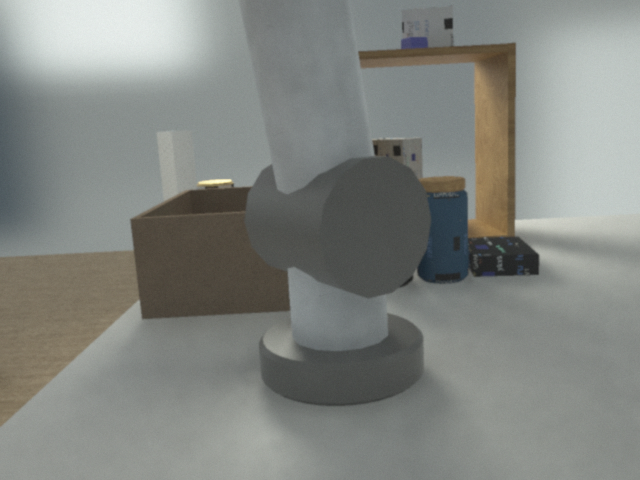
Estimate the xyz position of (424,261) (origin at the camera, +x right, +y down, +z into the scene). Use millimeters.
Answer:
(137, 28, 800)

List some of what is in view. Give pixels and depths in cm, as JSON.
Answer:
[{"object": "jar", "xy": [446, 231], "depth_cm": 77.8}]

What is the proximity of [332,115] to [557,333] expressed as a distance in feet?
1.065

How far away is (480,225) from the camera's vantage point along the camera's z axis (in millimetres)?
1121

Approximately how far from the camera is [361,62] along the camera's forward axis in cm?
100.5

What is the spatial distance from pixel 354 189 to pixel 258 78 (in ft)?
0.373

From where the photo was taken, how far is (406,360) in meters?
0.485

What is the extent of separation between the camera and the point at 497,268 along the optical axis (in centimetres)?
81.6

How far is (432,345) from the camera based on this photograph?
1.927 feet

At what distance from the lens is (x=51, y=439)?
0.448 metres

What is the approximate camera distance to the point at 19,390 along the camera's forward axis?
2675 mm

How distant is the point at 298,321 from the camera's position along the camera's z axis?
1.661 feet

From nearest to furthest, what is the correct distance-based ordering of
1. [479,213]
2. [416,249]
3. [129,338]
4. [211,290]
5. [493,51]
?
[416,249] → [129,338] → [211,290] → [493,51] → [479,213]

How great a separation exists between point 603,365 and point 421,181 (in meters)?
0.342

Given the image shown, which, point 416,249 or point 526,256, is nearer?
point 416,249

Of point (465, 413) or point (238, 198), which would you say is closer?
point (465, 413)

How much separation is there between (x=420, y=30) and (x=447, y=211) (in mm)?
424

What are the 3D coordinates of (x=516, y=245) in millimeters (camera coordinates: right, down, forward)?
(278, 8, 866)
